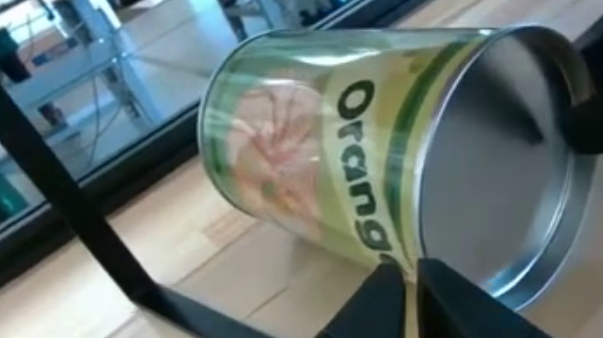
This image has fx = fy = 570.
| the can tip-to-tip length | 11.1 cm |
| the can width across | 5.5 cm |
